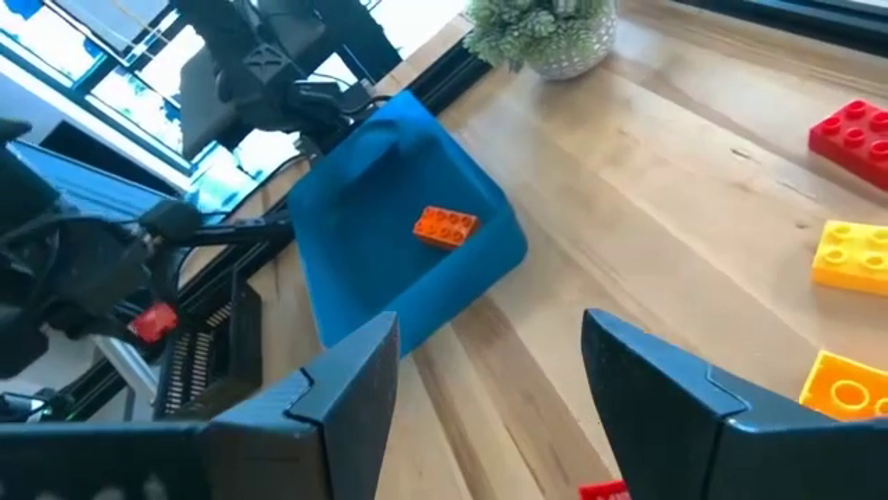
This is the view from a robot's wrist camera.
Query: A gripper heading camera-right to come level with the red block at 849,138 halts here. Which error is this, stopped short or overshot? Format: JSON
Result: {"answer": "stopped short"}
Query: To shift a digital zoom from framing the orange block at 446,227 to framing the red block at 849,138, which horizontal direction must the view pan in the image, right or left? Format: JSON
Result: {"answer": "right"}
Query: If my eyes are on the yellow block at 849,265 and I'm where the camera is, should I glance left or right to spot the orange block at 446,227? Format: JSON
Result: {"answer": "left"}
Query: If the two were slid sideways, each keeping its distance from the camera, until they overlapped in the picture, which of the orange block at 446,227 or the yellow block at 849,265 would be partly hidden? Format: JSON
Result: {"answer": "the orange block"}
Query: Would `dist(the yellow block at 849,265) < dist(the orange block at 446,227)` evaluate to true, with dist measured from the camera? Format: JSON
Result: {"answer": "yes"}
